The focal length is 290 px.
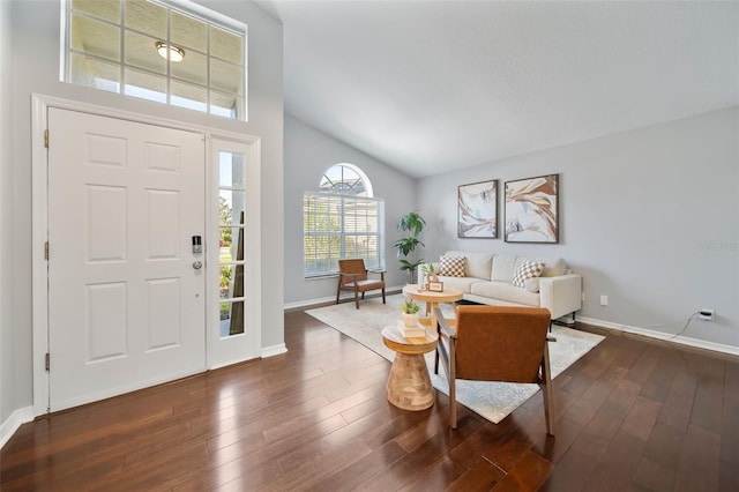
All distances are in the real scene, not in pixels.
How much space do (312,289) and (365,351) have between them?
230 centimetres

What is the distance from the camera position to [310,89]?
4012 mm

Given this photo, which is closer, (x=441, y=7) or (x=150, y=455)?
(x=150, y=455)

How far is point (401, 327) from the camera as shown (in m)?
2.12

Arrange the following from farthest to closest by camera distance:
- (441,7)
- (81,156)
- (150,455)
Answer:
(441,7), (81,156), (150,455)

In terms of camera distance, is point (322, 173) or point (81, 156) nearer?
point (81, 156)

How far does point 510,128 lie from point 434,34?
1810mm

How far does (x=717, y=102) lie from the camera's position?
285cm

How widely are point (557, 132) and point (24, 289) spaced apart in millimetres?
5335

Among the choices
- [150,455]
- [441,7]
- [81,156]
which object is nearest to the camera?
[150,455]

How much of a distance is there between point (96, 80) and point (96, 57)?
185 millimetres

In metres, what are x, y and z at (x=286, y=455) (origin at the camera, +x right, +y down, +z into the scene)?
(-0.45, 1.13, 1.57)

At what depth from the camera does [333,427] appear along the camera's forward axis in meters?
1.79

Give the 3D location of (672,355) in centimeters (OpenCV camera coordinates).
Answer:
(298, 107, 284)

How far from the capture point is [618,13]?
6.99 feet

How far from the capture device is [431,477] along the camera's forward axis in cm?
142

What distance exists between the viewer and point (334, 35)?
3.01m

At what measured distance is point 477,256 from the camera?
487 centimetres

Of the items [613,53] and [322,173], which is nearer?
[613,53]

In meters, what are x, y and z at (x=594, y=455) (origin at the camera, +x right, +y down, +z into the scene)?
(1.22, 1.14, 1.57)

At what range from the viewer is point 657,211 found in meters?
3.31

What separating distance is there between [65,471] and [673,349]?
16.1 ft

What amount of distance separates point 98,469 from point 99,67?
261cm
